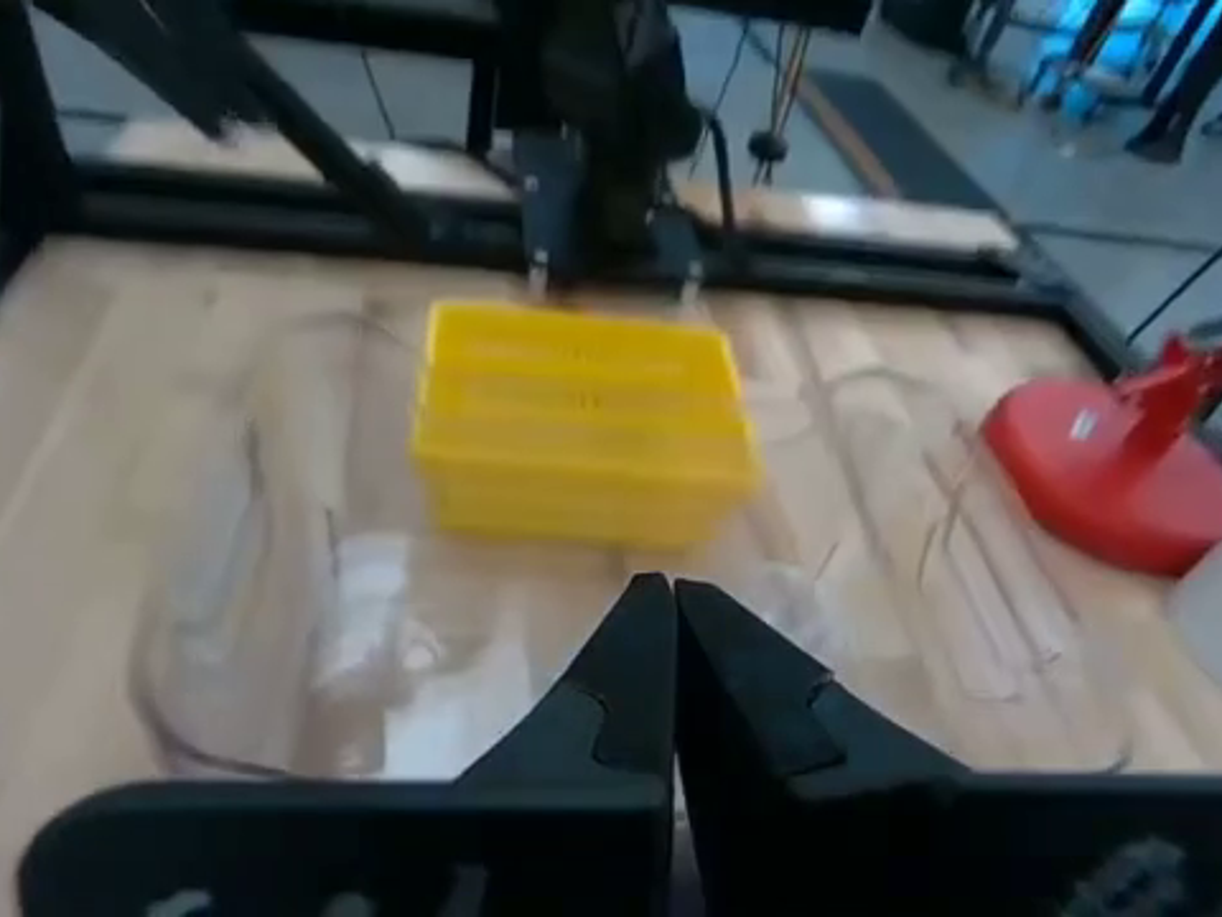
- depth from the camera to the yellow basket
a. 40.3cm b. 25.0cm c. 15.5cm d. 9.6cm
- a. 40.3cm
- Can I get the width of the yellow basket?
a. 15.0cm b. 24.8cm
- a. 15.0cm
